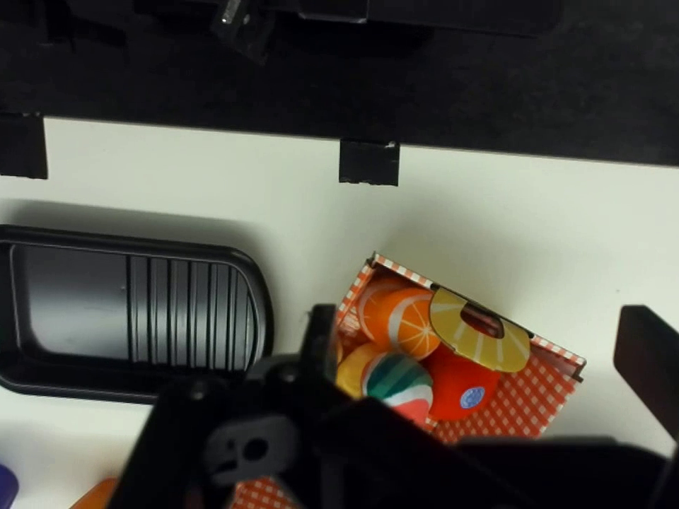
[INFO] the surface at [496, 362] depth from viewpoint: 34 centimetres
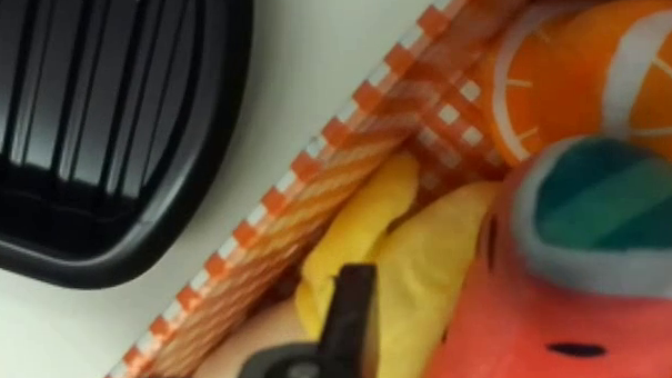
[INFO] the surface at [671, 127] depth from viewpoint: 17 centimetres
